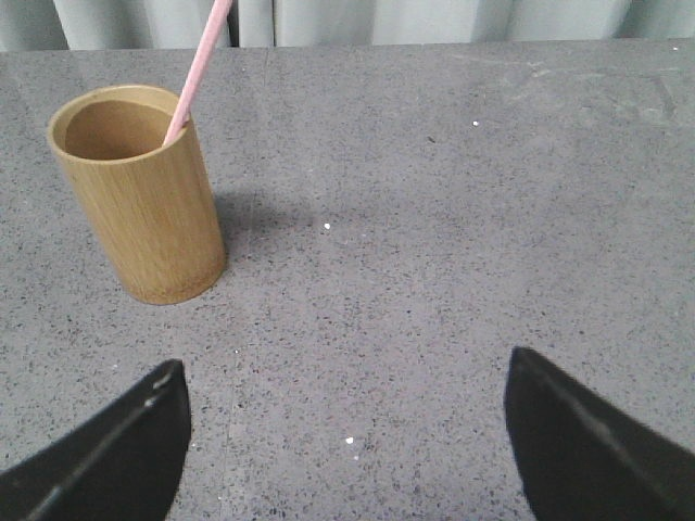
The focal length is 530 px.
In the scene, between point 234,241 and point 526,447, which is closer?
point 526,447

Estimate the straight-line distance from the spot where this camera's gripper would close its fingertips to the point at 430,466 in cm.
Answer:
21.8

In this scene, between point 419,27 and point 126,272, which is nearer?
point 126,272

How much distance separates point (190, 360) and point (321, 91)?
0.34 meters

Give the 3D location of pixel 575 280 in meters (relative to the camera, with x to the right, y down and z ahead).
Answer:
(0.172, 0.024, 0.399)

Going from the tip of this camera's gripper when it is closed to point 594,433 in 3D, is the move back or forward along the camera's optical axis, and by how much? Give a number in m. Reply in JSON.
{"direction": "back", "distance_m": 0.037}

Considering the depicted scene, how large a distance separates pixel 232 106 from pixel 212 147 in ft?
0.22

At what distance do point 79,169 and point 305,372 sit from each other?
0.589 ft

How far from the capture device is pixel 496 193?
18.30 inches

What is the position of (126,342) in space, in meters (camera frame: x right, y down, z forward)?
(-0.146, 0.063, 0.362)

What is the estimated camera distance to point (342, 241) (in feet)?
1.40

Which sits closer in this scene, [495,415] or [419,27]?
[495,415]

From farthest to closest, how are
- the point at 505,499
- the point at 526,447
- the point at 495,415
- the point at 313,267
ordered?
the point at 313,267, the point at 495,415, the point at 505,499, the point at 526,447

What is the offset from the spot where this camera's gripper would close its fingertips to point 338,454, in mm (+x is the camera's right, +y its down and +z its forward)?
(-6, 88, 195)

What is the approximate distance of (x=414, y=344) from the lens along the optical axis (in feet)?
1.19

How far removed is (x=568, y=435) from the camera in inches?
3.41

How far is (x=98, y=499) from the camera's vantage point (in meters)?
0.07

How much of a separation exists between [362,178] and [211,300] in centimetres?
17.6

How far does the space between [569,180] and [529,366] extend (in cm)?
41.6

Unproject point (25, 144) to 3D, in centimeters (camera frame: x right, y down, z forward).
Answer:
(-29.8, -9.7, 50.6)

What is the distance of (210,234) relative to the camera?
368mm

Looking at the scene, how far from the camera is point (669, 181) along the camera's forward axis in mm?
474

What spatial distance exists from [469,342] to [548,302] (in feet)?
0.23

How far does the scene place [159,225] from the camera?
326 millimetres

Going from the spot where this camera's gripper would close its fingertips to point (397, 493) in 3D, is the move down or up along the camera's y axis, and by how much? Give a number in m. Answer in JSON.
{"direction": "down", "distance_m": 0.104}

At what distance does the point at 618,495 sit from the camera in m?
0.07

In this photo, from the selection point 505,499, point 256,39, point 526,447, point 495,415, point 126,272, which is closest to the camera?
point 526,447
